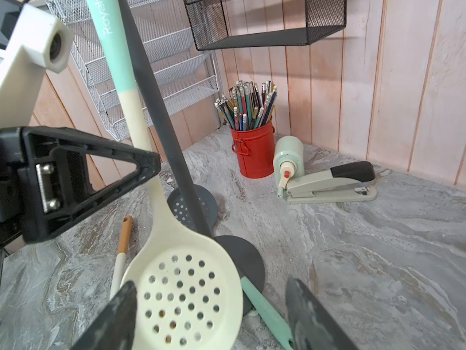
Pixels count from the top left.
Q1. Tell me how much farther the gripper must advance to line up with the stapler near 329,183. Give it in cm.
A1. Roughly 30.9 cm

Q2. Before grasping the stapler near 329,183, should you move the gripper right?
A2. Yes

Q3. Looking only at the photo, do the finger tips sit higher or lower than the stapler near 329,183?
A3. Lower

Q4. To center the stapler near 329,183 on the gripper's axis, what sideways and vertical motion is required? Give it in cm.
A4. 20.2 cm right, 15.1 cm down

